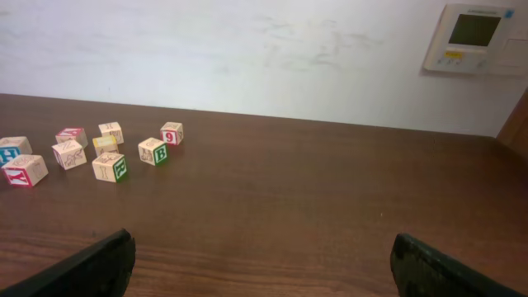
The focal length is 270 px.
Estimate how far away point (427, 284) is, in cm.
7.5
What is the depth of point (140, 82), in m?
0.598
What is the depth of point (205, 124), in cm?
56.4
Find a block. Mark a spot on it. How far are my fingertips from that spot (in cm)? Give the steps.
Where the fingertips would meet: at (261, 246), depth ≈ 9.5 cm
Block: at (25, 169), depth ≈ 34.0 cm
Ahead = object depth - fingertip depth = 34.0 - 9.5 = 24.5 cm
Right of the fingertips ≈ -30.3 cm
Down from the fingertips ≈ -0.7 cm
Total distance = √(ahead² + right² + down²) = √(24.5² + (-30.3)² + (-0.7)²) = 39.0 cm
